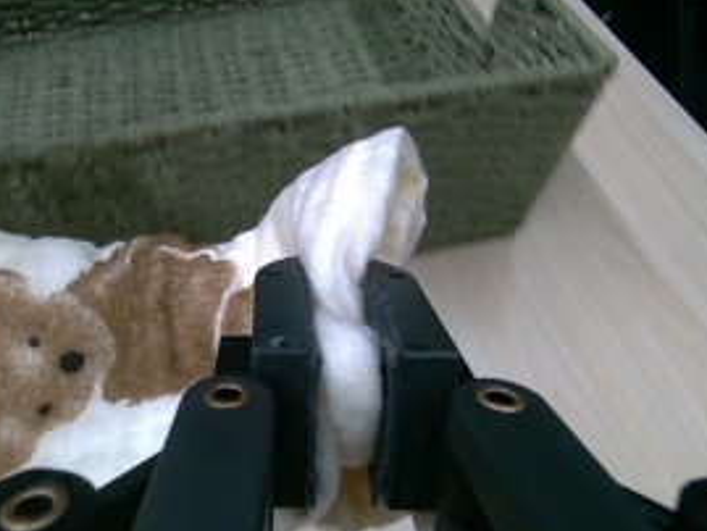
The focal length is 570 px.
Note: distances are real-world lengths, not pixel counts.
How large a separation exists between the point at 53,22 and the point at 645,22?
4.060 ft

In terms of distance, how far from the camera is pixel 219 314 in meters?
0.091

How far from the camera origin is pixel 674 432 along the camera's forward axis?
285 millimetres

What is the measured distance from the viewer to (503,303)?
31.6cm

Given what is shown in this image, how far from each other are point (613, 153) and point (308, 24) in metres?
0.237

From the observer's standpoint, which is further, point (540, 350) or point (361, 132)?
point (540, 350)

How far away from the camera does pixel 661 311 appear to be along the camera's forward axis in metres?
0.322

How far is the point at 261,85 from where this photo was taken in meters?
0.399

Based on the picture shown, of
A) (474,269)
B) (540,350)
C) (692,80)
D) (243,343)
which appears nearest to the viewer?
(243,343)

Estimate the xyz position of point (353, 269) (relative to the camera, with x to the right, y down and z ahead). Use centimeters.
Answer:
(0.0, 0.1, 9.5)

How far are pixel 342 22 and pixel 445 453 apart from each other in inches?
16.92

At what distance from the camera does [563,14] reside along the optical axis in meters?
0.269

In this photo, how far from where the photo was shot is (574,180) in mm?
372

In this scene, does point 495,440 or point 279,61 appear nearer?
point 495,440

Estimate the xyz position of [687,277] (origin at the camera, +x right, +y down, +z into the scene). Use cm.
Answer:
(17.8, 0.6, 33.6)

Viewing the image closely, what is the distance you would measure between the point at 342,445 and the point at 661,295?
297 millimetres

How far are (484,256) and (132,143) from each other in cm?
20.5

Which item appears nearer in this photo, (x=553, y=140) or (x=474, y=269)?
(x=553, y=140)

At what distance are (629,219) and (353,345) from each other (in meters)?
0.320

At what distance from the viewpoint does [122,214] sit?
0.763ft

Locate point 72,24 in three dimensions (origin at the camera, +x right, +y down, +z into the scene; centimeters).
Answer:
(-21.5, -18.5, 41.1)

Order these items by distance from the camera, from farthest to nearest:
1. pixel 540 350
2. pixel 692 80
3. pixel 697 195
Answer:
pixel 692 80 > pixel 697 195 > pixel 540 350

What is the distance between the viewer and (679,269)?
0.339m
